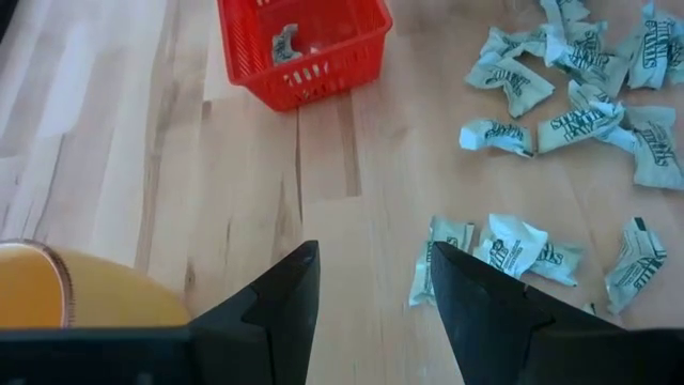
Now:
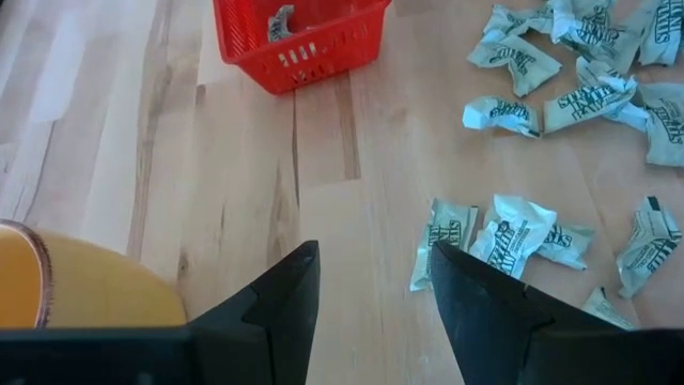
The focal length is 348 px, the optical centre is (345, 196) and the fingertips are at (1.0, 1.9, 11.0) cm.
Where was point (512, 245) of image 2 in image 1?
[506, 263]
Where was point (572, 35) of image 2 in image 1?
[564, 60]
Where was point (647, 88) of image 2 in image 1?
[635, 111]
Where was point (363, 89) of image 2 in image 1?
[364, 107]
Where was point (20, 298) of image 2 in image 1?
[42, 316]
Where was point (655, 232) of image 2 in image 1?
[642, 251]
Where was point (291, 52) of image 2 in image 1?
[295, 74]
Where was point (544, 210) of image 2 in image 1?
[536, 230]
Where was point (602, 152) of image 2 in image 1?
[593, 172]
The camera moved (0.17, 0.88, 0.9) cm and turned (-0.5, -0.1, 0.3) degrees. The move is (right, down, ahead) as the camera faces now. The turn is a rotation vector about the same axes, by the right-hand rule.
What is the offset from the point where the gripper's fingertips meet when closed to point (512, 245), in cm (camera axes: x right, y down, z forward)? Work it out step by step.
Match in image 1: (506, 263)
Lens distortion: small
With the camera's turn undone = (506, 263) rotated by (0.5, 0.1, -0.3) degrees = (507, 259)
Parallax in y = 259 - 245 = 14 px
Pixels from centre = 259 - 196 = 63 px
Depth = (focal length × move down - pixels from centre × move ahead) / parallax = (348 × 0.88 - 63 × 0.9) / 14 = (306.24 - 56.7) / 14 = 249.54 / 14 = 17.8 cm
Right of the camera ≈ 8.7 cm
Down from the camera ≈ 2.5 cm
Offset = (right, down, depth) - fingertips = (8.7, 2.5, 17.8) - (1.0, 1.9, 11.0) = (7.7, 0.6, 6.8) cm
Is that point where the fingertips would close? no
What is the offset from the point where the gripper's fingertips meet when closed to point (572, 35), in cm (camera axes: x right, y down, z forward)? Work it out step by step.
Match in image 1: (564, 60)
Lens distortion: small
With the camera's turn undone = (564, 60) rotated by (0.5, 0.1, -0.3) degrees = (565, 55)
Parallax in y = 55 - 35 = 20 px
Pixels from centre = 55 - 196 = -141 px
Depth = (focal length × move down - pixels from centre × move ahead) / parallax = (348 × 0.88 - (-141) × 0.9) / 20 = (306.24 - (-126.9)) / 20 = 433.14 / 20 = 21.7 cm
Right of the camera ≈ 14.4 cm
Down from the camera ≈ -10.1 cm
Offset = (right, down, depth) - fingertips = (14.4, -10.1, 21.7) - (1.0, 1.9, 11.0) = (13.4, -12.0, 10.7) cm
Is that point where the fingertips would close? no
